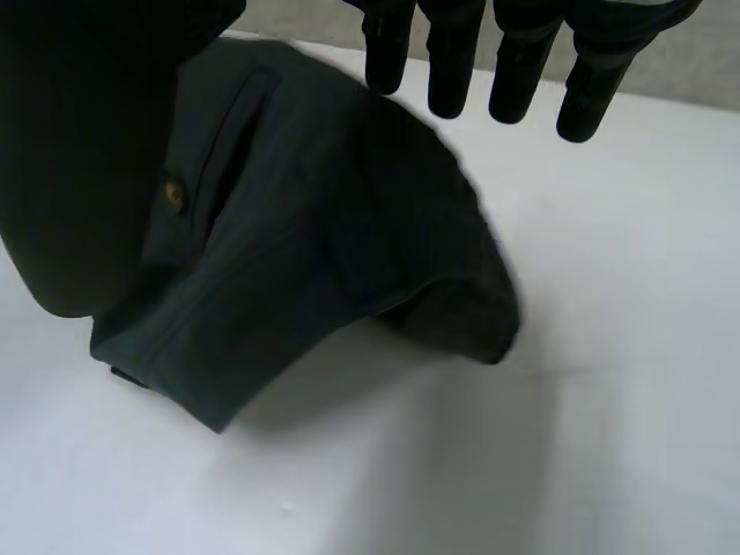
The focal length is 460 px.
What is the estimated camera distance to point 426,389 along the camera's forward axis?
307 millimetres

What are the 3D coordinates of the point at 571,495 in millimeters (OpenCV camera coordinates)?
(121, 130, 265)

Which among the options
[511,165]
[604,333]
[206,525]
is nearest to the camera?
[206,525]

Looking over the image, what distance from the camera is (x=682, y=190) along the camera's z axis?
0.422 metres

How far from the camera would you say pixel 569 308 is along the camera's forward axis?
0.347 m

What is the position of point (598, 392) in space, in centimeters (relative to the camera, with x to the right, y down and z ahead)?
(15.6, 8.0, 30.4)

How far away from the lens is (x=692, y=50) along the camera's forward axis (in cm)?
52.1

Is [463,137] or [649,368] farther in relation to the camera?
[463,137]

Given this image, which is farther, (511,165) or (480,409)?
(511,165)

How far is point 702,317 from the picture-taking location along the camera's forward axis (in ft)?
1.097

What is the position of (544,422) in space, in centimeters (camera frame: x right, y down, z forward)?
(11.5, 9.6, 29.2)

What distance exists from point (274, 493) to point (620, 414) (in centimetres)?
22.5

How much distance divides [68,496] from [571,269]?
38.5 centimetres

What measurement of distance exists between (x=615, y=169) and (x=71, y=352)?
1.661 ft

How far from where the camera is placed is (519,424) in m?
0.292

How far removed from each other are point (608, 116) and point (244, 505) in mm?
531

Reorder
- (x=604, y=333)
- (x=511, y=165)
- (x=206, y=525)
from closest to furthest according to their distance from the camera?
(x=206, y=525)
(x=604, y=333)
(x=511, y=165)

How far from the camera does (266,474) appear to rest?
0.277 m

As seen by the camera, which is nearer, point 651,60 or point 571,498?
point 571,498

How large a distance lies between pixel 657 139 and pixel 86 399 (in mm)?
580

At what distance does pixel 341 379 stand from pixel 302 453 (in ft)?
0.178

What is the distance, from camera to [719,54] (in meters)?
0.513

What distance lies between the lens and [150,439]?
11.56 inches
